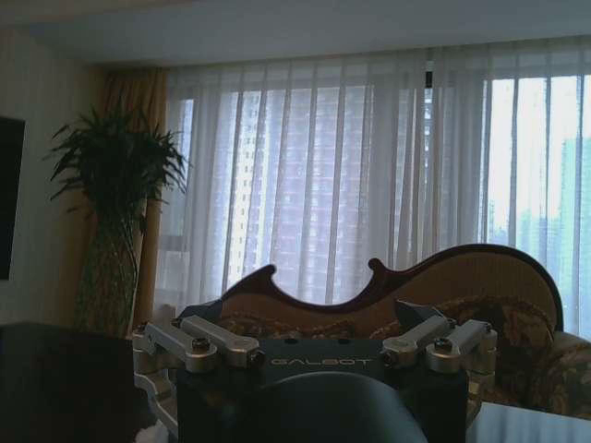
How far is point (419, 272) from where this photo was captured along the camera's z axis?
171.8 centimetres

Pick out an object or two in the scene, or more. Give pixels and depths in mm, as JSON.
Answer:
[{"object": "sofa", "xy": [480, 276], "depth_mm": 1591}]

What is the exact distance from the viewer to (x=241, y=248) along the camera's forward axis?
2624 millimetres

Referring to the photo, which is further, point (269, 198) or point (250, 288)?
point (269, 198)

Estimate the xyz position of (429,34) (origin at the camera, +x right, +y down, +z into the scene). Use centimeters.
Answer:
(80.2, -110.3, 207.8)

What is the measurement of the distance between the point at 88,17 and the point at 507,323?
2638 mm

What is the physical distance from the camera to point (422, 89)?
239.2cm

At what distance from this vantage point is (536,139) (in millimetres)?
2185

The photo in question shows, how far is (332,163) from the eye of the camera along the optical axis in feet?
8.191

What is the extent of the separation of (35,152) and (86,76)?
73.9 centimetres

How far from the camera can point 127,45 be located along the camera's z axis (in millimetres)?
2385

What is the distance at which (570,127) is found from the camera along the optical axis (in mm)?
2140

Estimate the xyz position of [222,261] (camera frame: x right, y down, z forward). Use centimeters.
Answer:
(-51.0, 27.4, 265.9)

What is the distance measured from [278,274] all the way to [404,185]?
1044 millimetres

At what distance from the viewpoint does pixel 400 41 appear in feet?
7.107

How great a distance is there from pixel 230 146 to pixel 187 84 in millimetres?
655
